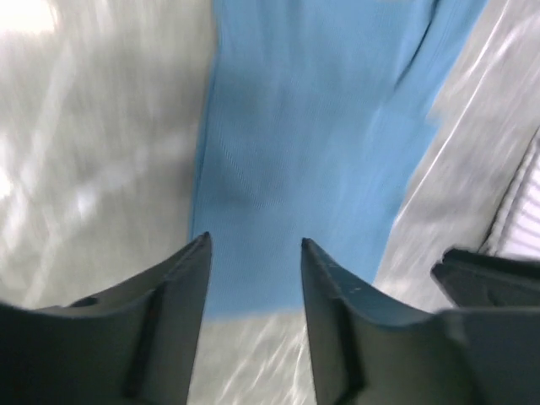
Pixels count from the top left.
| the surface at <184, 243> or the surface at <465, 182> farther away | The surface at <465, 182> |
| est. distance the surface at <184, 243> to the surface at <377, 72> | 7.5 inches |
| farther item, the surface at <233, 31> vs the surface at <276, 303> | The surface at <276, 303> |
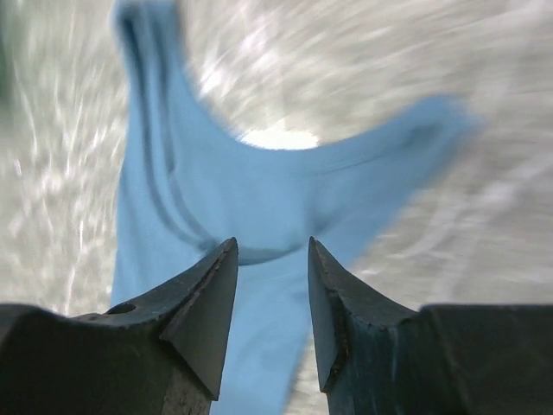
| est. distance the surface at <284, 91> to the surface at <319, 85> | 1.0 inches |
| farther item, the surface at <523, 34> vs the surface at <184, 290> | The surface at <523, 34> |
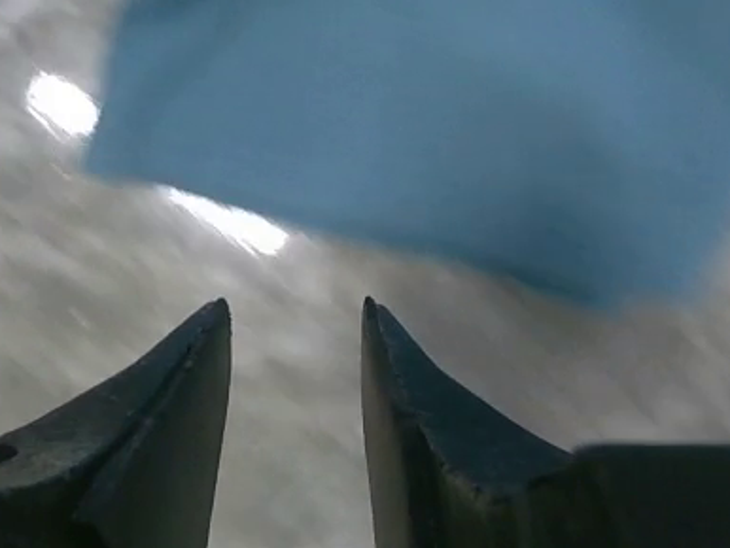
| est. distance the surface at <687, 397> to the surface at <186, 412> | 6.2 inches |
| farther item, the surface at <687, 397> vs the surface at <186, 412> | The surface at <687, 397> |
